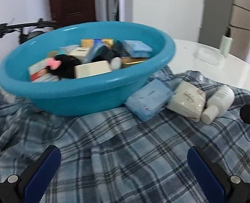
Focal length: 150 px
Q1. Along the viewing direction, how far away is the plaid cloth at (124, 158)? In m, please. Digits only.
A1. 0.196

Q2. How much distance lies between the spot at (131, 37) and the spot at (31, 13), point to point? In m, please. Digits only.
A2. 2.292

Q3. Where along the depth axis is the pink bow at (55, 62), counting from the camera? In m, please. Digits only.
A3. 0.260

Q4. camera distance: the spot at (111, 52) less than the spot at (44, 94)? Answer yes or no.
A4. No.

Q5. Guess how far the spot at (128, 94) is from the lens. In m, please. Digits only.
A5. 0.224

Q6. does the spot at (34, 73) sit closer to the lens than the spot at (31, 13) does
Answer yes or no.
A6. Yes.

